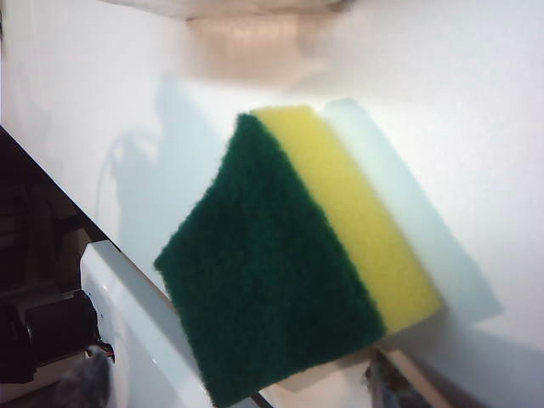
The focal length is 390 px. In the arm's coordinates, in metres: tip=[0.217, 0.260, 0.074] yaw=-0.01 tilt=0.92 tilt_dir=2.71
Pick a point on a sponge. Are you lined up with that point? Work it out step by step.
Sponge: at (281, 264)
Where the gripper would land, going straight down: (305, 325)
Offset right in the image: about -0.010 m
Offset up in the image: about 0.015 m
Image right, in the arm's axes = (cos(yaw), sin(yaw)) = (cos(-0.01), sin(-0.01)) = (1.000, -0.010)
Image up, in the arm's axes = (-sin(yaw), cos(yaw)) = (0.010, 1.000)
Move = offset right * image right + offset up * image up = -0.010 * (1.000, -0.010) + 0.015 * (0.010, 1.000) = (-0.010, 0.015) m
New position = tip + move = (0.217, 0.260) + (-0.010, 0.015) = (0.207, 0.275) m
Distance to move = sqrt((-0.010)^2 + 0.015^2) = 0.018 m
Lined up (within 0.02 m)? 0.018 < 0.02, so yes
